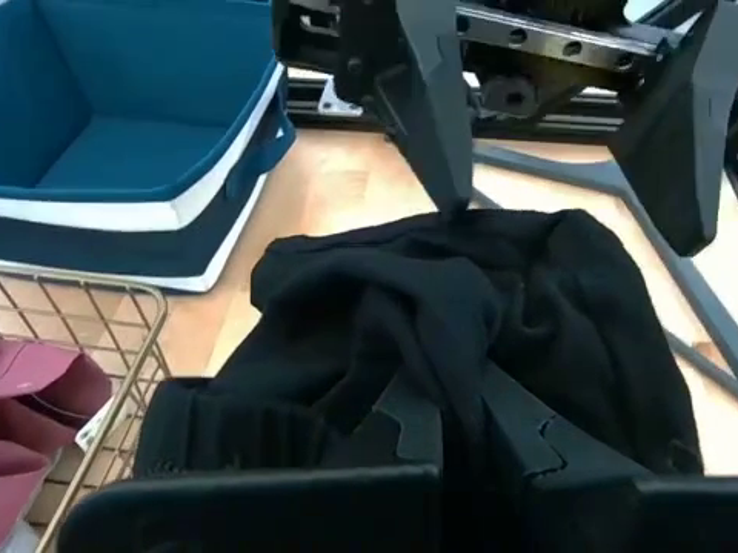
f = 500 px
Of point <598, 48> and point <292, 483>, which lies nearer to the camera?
point <292, 483>
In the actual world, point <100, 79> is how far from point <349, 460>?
around 62.2 centimeters
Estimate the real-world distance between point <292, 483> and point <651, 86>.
around 18.3 centimeters
